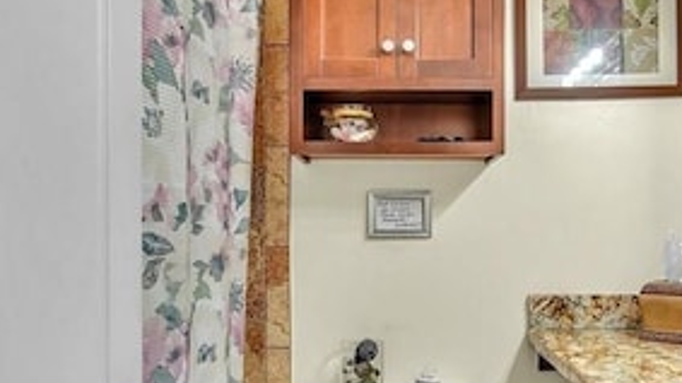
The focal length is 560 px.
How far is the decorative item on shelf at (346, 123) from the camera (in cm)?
161.0
